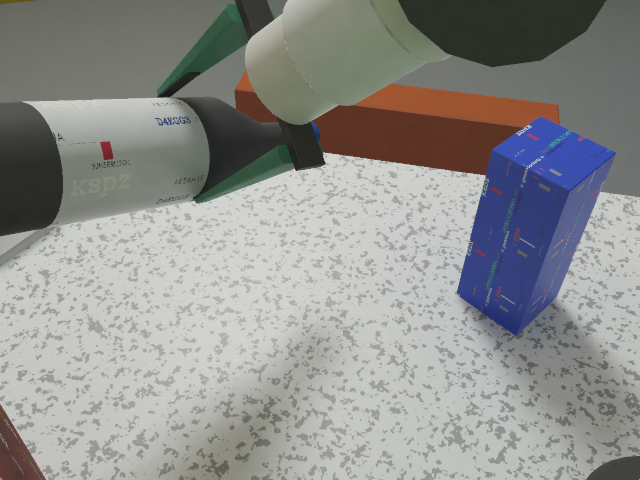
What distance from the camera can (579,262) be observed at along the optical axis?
686 mm

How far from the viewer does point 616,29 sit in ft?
8.83

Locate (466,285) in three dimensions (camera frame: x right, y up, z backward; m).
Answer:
(0.141, -0.044, -0.632)

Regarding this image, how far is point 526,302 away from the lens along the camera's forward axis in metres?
0.58

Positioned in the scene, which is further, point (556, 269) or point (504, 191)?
point (556, 269)

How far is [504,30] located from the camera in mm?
276

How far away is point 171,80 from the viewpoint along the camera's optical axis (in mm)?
453

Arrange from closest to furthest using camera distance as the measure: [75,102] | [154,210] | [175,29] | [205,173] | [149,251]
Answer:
[75,102]
[205,173]
[149,251]
[154,210]
[175,29]

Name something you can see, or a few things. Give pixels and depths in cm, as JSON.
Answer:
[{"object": "box", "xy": [531, 221], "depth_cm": 53.2}]

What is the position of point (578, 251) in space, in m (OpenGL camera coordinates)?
(0.275, -0.012, -0.698)

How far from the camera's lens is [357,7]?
318 mm

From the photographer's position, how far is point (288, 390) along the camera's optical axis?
0.57 m

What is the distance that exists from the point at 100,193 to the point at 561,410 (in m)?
0.41

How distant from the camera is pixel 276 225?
71.9cm

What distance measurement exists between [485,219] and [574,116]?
1.86 meters

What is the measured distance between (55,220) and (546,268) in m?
0.39

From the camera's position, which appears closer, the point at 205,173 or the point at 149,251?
the point at 205,173

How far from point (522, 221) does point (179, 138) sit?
285 mm
